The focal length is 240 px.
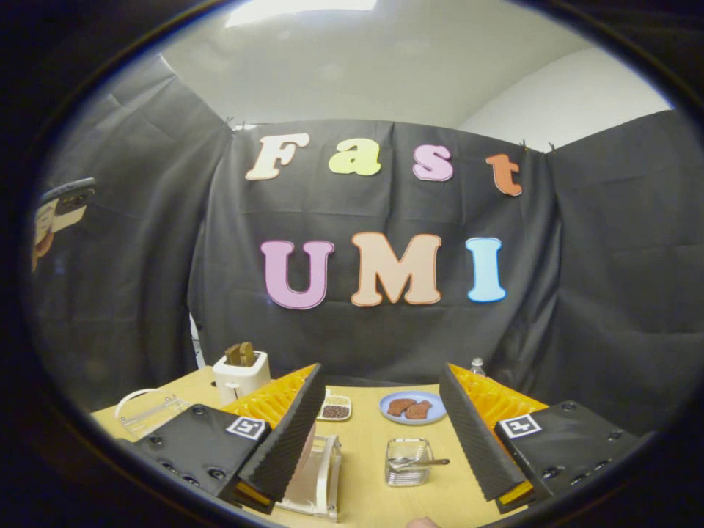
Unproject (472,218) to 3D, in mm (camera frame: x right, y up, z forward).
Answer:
(528, 242, 955)

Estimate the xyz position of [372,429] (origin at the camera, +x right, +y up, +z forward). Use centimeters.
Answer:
(3.2, -48.4, 47.5)

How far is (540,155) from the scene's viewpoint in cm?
95.7

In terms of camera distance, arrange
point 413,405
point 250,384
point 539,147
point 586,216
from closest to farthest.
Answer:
1. point 250,384
2. point 413,405
3. point 586,216
4. point 539,147

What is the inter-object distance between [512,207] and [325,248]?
907 mm

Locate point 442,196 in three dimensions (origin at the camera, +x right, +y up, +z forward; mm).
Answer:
(393, 353, 978)

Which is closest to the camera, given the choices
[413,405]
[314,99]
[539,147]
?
[413,405]

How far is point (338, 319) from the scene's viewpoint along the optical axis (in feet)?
3.03

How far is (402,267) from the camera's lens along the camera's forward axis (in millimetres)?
938

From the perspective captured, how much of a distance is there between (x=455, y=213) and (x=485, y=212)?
153 mm

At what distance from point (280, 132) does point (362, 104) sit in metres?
1.41

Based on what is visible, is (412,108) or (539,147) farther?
(412,108)

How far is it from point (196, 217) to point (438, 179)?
1.18 meters

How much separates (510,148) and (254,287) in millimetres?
1566

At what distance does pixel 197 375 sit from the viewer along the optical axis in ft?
2.23

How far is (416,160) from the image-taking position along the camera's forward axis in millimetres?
1009

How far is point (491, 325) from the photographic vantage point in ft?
2.79

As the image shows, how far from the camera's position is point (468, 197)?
3.179ft

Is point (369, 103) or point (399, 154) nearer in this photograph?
point (399, 154)

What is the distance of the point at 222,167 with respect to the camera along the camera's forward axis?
1.05 meters

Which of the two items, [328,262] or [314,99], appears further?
[314,99]

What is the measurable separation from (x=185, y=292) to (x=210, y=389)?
54.8cm

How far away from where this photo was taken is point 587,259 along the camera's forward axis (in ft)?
2.24
